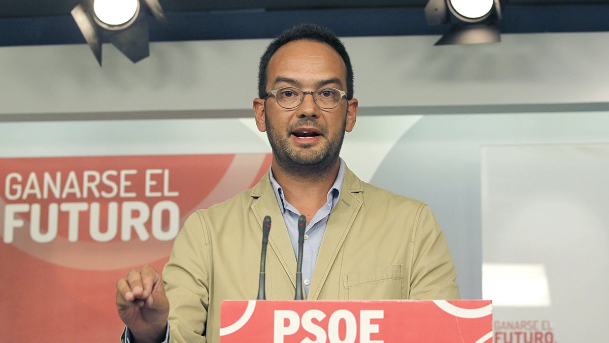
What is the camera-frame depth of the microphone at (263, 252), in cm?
304.7
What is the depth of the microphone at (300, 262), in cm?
306.1
